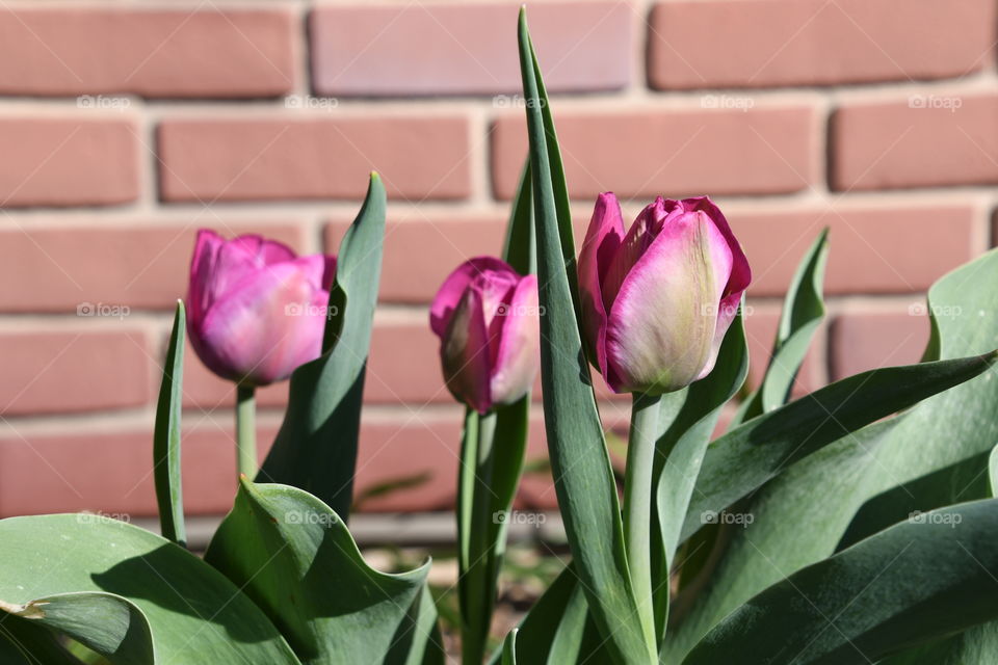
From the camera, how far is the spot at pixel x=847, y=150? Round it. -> Somewhere near 87 cm.
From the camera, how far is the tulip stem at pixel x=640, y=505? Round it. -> Somewhere near 43 cm.
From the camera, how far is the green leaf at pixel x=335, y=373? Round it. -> Somewhere near 48 cm.
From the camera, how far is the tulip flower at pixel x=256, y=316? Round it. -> Somewhere near 51 cm.
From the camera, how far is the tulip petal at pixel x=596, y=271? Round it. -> Somewhere near 41 cm.
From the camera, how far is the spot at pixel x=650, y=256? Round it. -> Somewhere near 40 cm.
